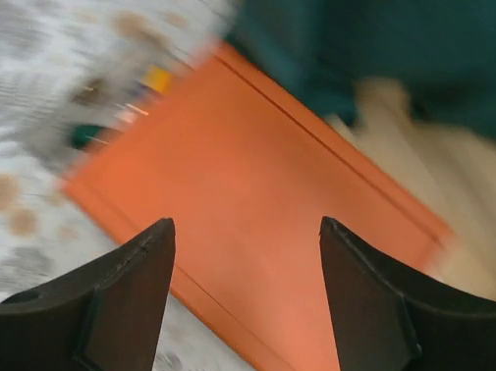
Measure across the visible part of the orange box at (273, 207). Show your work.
Real span: about 16.2 cm
Opposite edges: (187, 306), (338, 134)
Apparent span = sqrt((338 - 187)^2 + (306 - 134)^2) = 229 px
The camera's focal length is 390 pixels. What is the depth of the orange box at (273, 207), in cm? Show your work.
Distance = focal length * real span / apparent span = 390 * 16.2 / 229 = 27.6 cm
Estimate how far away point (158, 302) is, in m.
0.125
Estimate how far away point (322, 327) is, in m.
0.251
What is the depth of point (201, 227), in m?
0.258
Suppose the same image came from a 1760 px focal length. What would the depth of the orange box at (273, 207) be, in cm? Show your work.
Distance = focal length * real span / apparent span = 1760 * 16.2 / 229 = 124.5 cm
